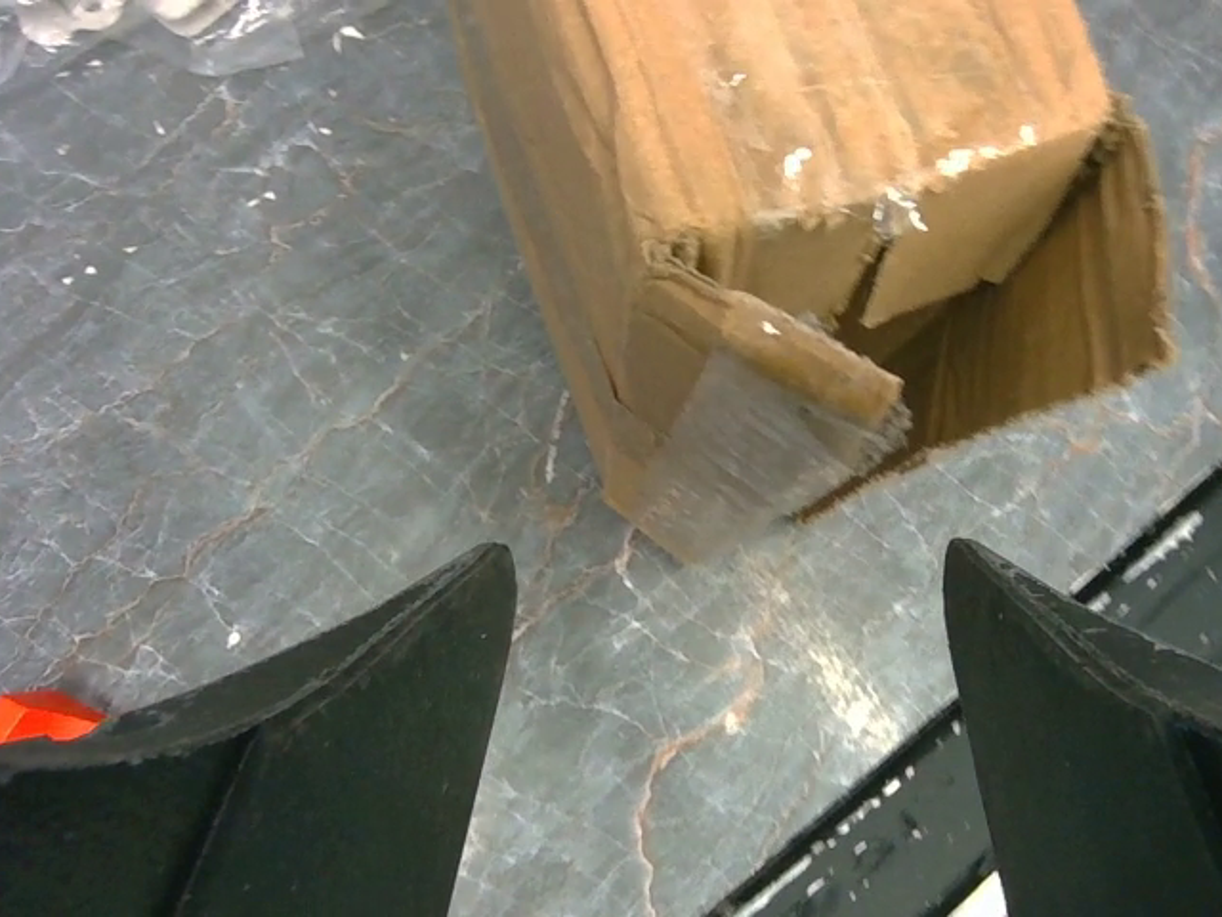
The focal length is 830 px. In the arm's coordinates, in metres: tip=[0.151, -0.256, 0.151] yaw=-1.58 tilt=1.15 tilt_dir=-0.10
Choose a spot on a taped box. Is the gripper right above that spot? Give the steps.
Taped box: at (833, 201)
Where the gripper would land: (649, 619)
Gap right in the picture ≈ 0.006 m
Gap up in the picture ≈ 0.044 m
Picture right, in the arm's axes = (cos(yaw), sin(yaw)) = (cos(-1.58), sin(-1.58)) = (-0.009, -1.000)
Picture up, in the arm's axes = (-sin(yaw), cos(yaw)) = (1.000, -0.009)
Move = gap right * picture right + gap up * picture up = 0.006 * (-0.009, -1.000) + 0.044 * (1.000, -0.009) = (0.044, -0.006) m
Goal = tip + move = (0.151, -0.256) + (0.044, -0.006) = (0.195, -0.262) m
Length of the move = sqrt(0.044^2 + (-0.006)^2) = 0.044 m
Lined up (within 0.02 m)? 0.044 >= 0.02, so no
